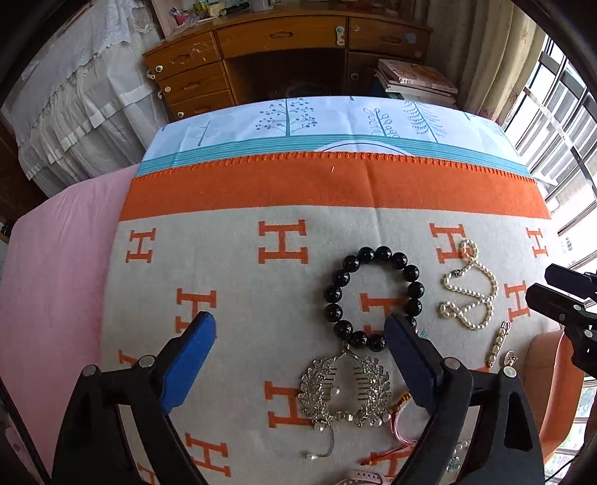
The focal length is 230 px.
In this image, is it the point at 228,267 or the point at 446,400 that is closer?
the point at 446,400

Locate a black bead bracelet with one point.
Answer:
(373, 295)

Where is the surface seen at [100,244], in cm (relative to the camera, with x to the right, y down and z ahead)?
(-45.6, -2.1, 38.6)

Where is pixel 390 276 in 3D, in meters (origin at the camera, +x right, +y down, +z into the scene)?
(0.083, 0.021, 0.192)

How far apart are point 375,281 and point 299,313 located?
72 mm

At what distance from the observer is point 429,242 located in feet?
0.655

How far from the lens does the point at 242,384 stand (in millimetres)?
169

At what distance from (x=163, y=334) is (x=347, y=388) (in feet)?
0.584

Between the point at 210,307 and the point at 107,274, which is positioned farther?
the point at 107,274

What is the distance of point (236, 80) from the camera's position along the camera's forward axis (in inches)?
30.96

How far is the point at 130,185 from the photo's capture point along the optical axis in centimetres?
26.8

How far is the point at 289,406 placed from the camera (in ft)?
0.524

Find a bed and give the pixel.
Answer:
(56, 269)

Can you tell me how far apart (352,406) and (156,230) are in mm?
272

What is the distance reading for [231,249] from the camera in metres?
0.214

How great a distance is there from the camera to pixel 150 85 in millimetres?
703

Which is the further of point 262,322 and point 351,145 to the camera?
point 351,145

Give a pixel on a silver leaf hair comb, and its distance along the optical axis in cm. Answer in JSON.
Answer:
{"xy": [347, 392], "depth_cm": 16.0}

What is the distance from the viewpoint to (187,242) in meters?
0.222

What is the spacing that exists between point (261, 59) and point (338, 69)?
1.116 feet
